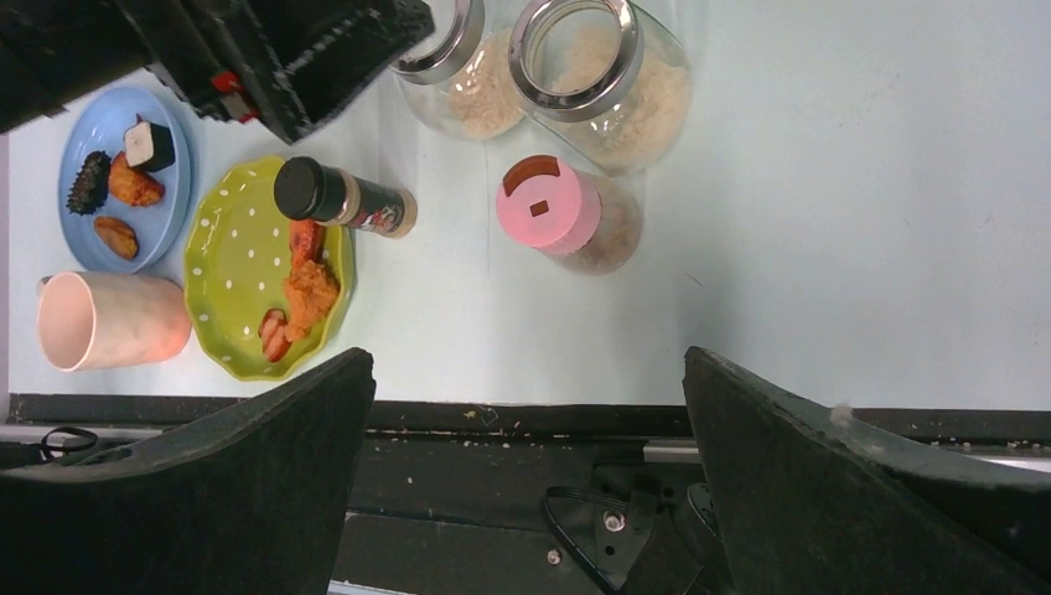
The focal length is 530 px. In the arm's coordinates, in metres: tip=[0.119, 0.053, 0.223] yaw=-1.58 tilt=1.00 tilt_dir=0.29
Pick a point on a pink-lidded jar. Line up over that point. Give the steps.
Pink-lidded jar: at (550, 205)
Where the gripper would land: (668, 340)
Error right in the picture ≈ -0.038 m
Error up in the picture ≈ 0.070 m
Picture right, in the arm's axes = (cos(yaw), sin(yaw)) = (cos(-1.58), sin(-1.58)) = (-0.009, -1.000)
Picture up, in the arm's axes = (-sin(yaw), cos(yaw)) = (1.000, -0.009)
Move = error right * picture right + error up * picture up = -0.038 * (-0.009, -1.000) + 0.070 * (1.000, -0.009) = (0.070, 0.037) m
New position = tip + move = (0.119, 0.053) + (0.070, 0.037) = (0.189, 0.090) m
Distance to move = sqrt(0.070^2 + 0.037^2) = 0.079 m
Lined up already (within 0.02 m)? 0.079 >= 0.02, so no
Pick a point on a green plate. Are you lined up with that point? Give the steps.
Green plate: at (242, 260)
Where the gripper would land: (668, 340)
Error right in the picture ≈ -0.380 m
Error up in the picture ≈ 0.067 m
Picture right, in the arm's axes = (cos(yaw), sin(yaw)) = (cos(-1.58), sin(-1.58)) = (-0.009, -1.000)
Picture up, in the arm's axes = (-sin(yaw), cos(yaw)) = (1.000, -0.009)
Move = error right * picture right + error up * picture up = -0.380 * (-0.009, -1.000) + 0.067 * (1.000, -0.009) = (0.070, 0.379) m
New position = tip + move = (0.119, 0.053) + (0.070, 0.379) = (0.189, 0.432) m
Distance to move = sqrt(0.070^2 + 0.379^2) = 0.385 m
Lined up (within 0.02 m)? 0.385 >= 0.02, so no
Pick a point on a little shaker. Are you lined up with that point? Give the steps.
Little shaker: at (346, 197)
Where the gripper would land: (668, 340)
Error right in the picture ≈ -0.194 m
Error up in the picture ≈ 0.093 m
Picture right, in the arm's axes = (cos(yaw), sin(yaw)) = (cos(-1.58), sin(-1.58)) = (-0.009, -1.000)
Picture up, in the arm's axes = (-sin(yaw), cos(yaw)) = (1.000, -0.009)
Move = error right * picture right + error up * picture up = -0.194 * (-0.009, -1.000) + 0.093 * (1.000, -0.009) = (0.095, 0.193) m
New position = tip + move = (0.119, 0.053) + (0.095, 0.193) = (0.214, 0.246) m
Distance to move = sqrt(0.095^2 + 0.193^2) = 0.215 m
Lined up (within 0.02 m)? 0.215 >= 0.02, so no
